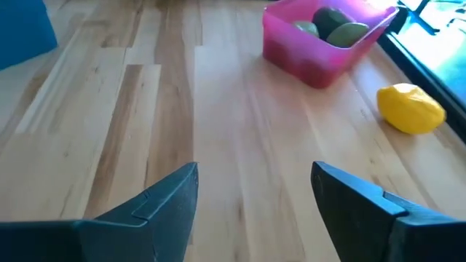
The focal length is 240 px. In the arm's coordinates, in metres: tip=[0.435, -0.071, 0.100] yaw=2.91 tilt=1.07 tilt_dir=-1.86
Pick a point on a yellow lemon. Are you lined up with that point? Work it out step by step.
Yellow lemon: pixel (410, 109)
Going straight down, the gripper lands at: (237, 240)
Error right in the picture ≈ 0.186 m
Error up in the picture ≈ 0.128 m
Picture right, in the arm's axes = (cos(yaw), sin(yaw)) = (cos(2.91), sin(2.91)) = (-0.973, 0.230)
Picture up, in the arm's axes = (-sin(yaw), cos(yaw)) = (-0.230, -0.973)
Move = error right × picture right + error up × picture up = 0.186 × (-0.973, 0.230) + 0.128 × (-0.230, -0.973) = (-0.210, -0.082) m
New position = tip + move = (0.435, -0.071) + (-0.210, -0.082) = (0.225, -0.153) m
Length of the move = √((-0.210)² + (-0.082)²) = 0.225 m
Lined up (within 0.02 m)? 0.225 ≥ 0.02, so no
